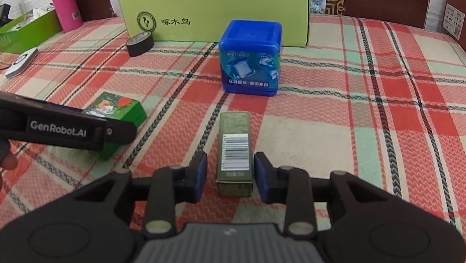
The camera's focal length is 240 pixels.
Hey, how wide's the blue cube container in centimetres? Tell me briefly.
To fit around the blue cube container, the fingers should spread 5.4 centimeters.
How far is the slim olive box from where the picture was taken in centimetres? Tell me briefly.
The camera sees the slim olive box at a depth of 13.2 centimeters.
What's the camera's distance to the blue cube container in centimetres? Tell me briefly.
In this image, the depth of the blue cube container is roughly 20.9 centimeters.
